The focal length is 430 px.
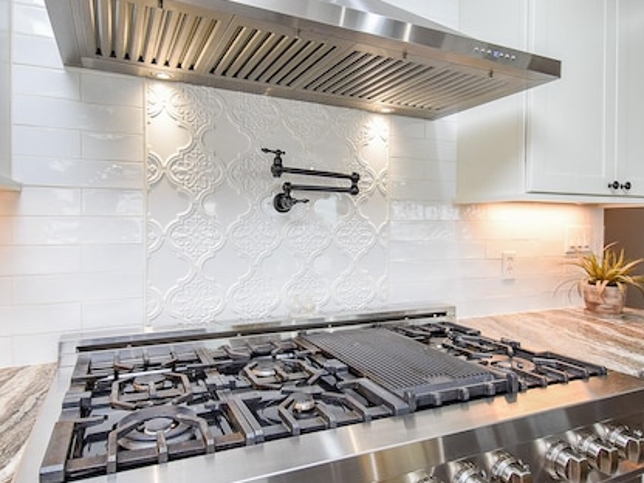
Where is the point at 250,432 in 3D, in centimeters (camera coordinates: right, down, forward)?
(-12, 31, 71)

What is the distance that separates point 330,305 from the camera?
1534mm

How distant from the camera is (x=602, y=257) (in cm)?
211

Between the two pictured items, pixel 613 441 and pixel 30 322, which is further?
pixel 30 322

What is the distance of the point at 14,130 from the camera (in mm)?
1107

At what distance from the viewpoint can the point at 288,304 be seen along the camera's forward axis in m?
1.46

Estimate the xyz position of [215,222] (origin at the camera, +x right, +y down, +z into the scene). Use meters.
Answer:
(-0.33, -0.06, 1.34)

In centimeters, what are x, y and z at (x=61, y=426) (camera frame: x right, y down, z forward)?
(-44, 31, 72)

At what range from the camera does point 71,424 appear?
727mm

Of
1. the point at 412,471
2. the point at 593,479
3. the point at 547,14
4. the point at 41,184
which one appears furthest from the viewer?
the point at 547,14

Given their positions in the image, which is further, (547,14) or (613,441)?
(547,14)

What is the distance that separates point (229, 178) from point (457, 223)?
95cm

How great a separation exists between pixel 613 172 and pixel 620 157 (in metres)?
0.07

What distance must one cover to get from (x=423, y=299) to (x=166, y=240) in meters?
0.99

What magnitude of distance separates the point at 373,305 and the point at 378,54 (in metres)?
0.89

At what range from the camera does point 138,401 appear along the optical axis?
85cm

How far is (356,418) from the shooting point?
2.61 feet

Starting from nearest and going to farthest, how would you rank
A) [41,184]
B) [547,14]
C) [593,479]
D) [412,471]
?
[412,471]
[593,479]
[41,184]
[547,14]

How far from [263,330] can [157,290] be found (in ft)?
1.12

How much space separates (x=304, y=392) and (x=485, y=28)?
1481 millimetres

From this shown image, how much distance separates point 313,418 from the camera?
79 centimetres

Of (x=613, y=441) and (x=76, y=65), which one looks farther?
(x=76, y=65)

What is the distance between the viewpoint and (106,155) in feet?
3.95
